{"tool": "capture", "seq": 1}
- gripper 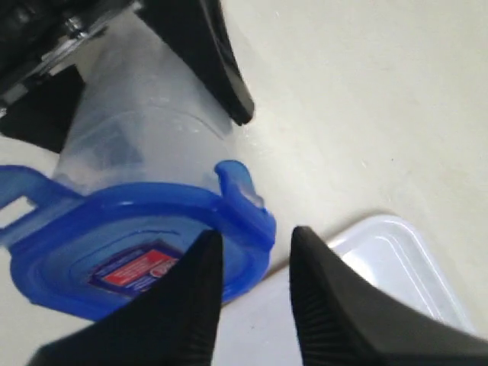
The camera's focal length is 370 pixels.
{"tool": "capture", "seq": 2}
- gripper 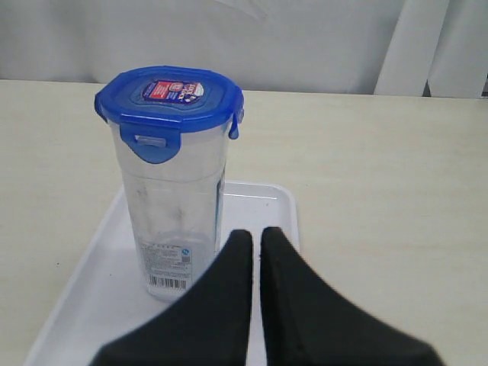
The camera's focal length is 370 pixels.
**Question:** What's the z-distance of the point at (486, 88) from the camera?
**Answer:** 77.0 centimetres or so.

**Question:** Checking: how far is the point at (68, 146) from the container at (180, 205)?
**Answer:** Around 32.8 centimetres.

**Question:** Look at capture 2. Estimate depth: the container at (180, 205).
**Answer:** I'd estimate 25.2 centimetres.

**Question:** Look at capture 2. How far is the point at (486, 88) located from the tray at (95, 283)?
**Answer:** Approximately 80.8 centimetres.

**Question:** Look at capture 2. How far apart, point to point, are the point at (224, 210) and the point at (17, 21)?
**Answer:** Around 51.3 centimetres.

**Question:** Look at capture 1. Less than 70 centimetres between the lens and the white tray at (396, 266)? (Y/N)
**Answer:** Y

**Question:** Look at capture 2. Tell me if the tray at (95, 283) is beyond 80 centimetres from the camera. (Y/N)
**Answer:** N

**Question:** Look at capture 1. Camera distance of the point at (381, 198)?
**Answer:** It's about 29.7 centimetres away.

